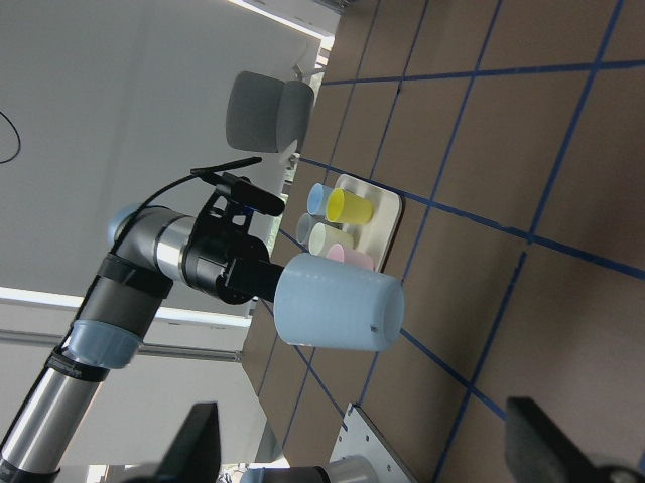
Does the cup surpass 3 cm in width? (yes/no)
Yes.
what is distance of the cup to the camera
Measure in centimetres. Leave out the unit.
35.7
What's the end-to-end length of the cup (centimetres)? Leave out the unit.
10.3
